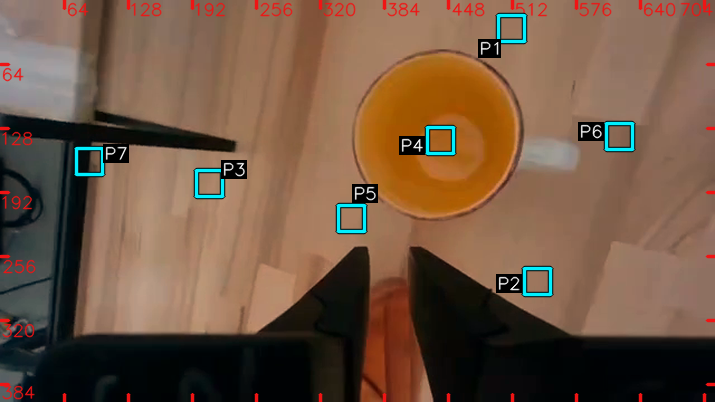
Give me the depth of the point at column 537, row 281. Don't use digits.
twenty-seven centimetres
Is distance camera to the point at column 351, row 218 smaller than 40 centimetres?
yes
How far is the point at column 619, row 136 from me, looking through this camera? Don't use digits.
twenty-four centimetres
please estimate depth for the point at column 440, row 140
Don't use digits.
twenty-three centimetres
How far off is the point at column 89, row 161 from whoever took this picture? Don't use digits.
forty-one centimetres
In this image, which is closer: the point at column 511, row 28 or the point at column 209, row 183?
the point at column 511, row 28
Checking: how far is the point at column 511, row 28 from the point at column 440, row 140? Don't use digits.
eleven centimetres
